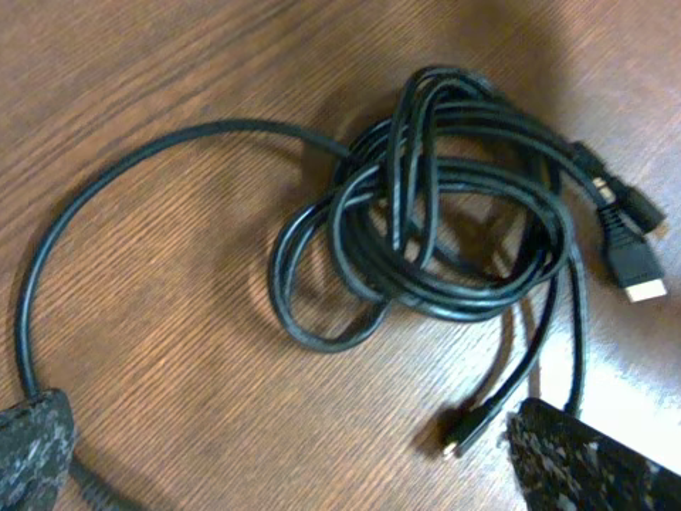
I'd like the distance from the camera to the spot at pixel x=244, y=371. Use centimetres.
Roughly 19.0 cm from the viewpoint.
For this image, determine the depth of the spot at pixel x=524, y=78. Use centimetres.
The spot at pixel x=524, y=78 sits about 26.6 cm away.
Looking at this photo, what's the depth of the spot at pixel x=606, y=200? Use centimetres.
Approximately 23.7 cm.
Camera-to-spot at pixel x=375, y=254 range? Use centimetres.
Maybe 18.6 cm.
The spot at pixel x=82, y=136: less than 10 cm from camera? Reply YES or NO.
NO
Please estimate how far the spot at pixel x=125, y=41 lies from the spot at pixel x=375, y=254. Use centimetres.
15.3 cm
From where the camera sits, does the spot at pixel x=390, y=41 lie nearer than the spot at pixel x=125, y=41? Reply YES or NO.
NO
Length of the straight line joining the spot at pixel x=606, y=200 and the spot at pixel x=82, y=136? Use centimetres.
Looks like 24.8 cm.
